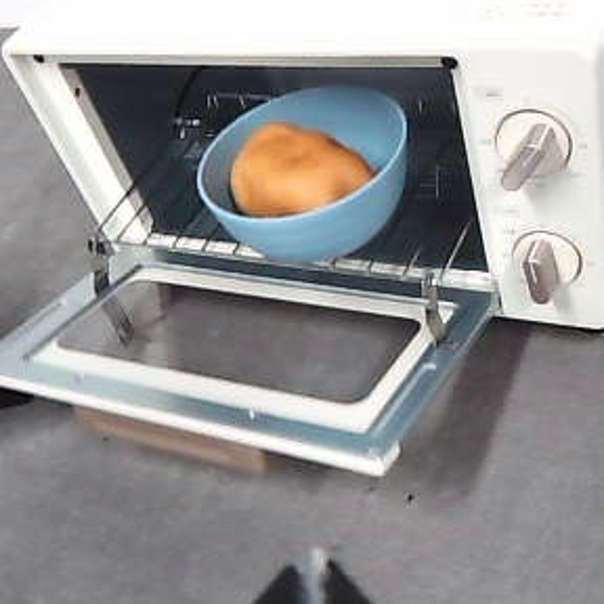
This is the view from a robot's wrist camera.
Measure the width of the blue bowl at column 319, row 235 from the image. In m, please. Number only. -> 0.122
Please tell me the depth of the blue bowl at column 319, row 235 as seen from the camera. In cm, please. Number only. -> 50.5
